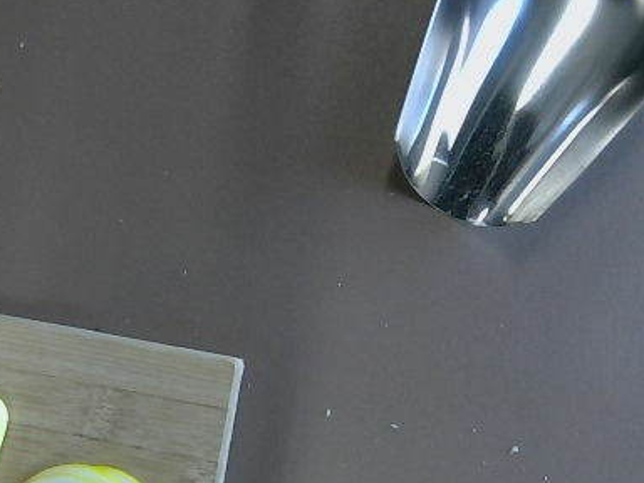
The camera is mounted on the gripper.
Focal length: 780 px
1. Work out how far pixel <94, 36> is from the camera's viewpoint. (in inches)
13.7 inches
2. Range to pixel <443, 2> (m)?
0.307 metres
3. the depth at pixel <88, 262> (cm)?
34.0 centimetres
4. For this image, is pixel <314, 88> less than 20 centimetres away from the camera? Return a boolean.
false
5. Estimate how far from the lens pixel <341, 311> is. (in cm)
33.3 centimetres
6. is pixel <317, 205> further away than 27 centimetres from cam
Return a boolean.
true
